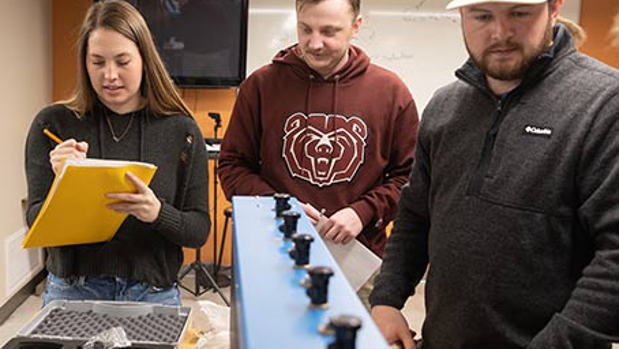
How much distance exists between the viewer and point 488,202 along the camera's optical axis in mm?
1343

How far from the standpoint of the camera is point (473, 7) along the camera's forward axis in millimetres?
1391

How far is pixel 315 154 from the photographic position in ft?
6.33

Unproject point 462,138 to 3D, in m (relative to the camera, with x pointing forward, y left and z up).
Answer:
(1.44, -0.32, 0.08)

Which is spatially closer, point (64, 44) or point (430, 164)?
point (430, 164)

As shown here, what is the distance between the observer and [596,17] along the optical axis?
17.2 feet

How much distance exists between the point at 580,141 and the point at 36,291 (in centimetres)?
389

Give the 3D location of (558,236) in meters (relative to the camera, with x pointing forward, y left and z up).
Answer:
(1.29, -0.47, -0.12)

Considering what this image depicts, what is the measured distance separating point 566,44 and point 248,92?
941 mm

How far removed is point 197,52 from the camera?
4.74 m

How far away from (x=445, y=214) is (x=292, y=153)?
632mm

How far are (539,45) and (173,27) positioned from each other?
12.1 ft

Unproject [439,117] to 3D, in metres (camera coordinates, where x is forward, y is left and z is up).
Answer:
(1.53, -0.29, 0.13)

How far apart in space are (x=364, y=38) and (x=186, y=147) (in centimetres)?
354

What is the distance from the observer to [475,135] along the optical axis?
1414 mm

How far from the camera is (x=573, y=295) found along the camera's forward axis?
1.23m

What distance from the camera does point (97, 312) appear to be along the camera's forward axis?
1504 millimetres

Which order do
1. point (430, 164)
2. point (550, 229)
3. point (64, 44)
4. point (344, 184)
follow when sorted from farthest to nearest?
1. point (64, 44)
2. point (344, 184)
3. point (430, 164)
4. point (550, 229)

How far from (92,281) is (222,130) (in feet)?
11.4

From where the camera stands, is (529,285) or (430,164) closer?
(529,285)

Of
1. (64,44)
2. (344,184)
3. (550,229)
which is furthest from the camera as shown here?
(64,44)

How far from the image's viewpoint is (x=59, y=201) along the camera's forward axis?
133 cm

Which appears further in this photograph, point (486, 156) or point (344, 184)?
point (344, 184)
